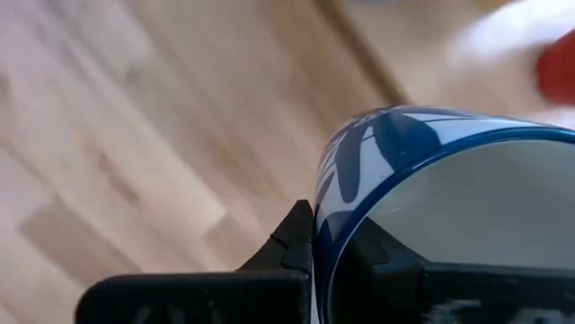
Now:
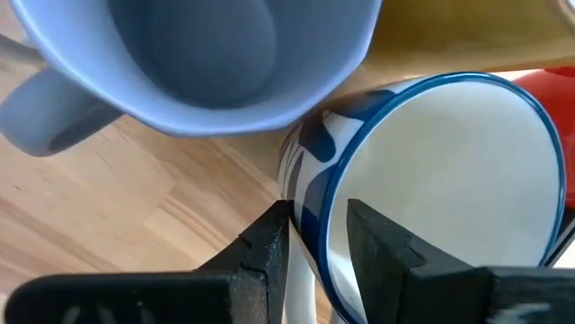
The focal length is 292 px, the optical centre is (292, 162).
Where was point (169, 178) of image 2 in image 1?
[291, 68]
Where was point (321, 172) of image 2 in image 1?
moved
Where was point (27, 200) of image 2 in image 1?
[189, 59]
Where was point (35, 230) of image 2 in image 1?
[188, 84]
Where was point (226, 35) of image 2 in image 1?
out of view
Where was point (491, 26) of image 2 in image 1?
out of view
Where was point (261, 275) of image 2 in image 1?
on the gripper
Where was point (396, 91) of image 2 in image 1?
moved
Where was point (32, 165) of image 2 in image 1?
[200, 33]
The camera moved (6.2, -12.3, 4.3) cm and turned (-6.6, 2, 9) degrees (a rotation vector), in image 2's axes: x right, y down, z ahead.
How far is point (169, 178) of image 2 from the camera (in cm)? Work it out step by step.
Same point in image 1: (291, 68)
Lens distortion: small
Corrected for the turn = (291, 68) rotated by (6.6, -2, -9) degrees = (262, 31)
Shift in y = 31 - 178 = -147 px
Pixels from centre = 31 - 162 = -131 px
Depth = (focal length × move down - pixels from centre × move ahead) / shift = (292 × (-12.3) - (-131) × 4.3) / (-147) = (-3591.6 - (-563.3)) / (-147) = -3028.3 / (-147) = 20.6 cm
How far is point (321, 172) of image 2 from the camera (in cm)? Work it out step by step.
Same point in image 1: it moved, so can't triangulate
Estimated depth ≈ 9.0 cm
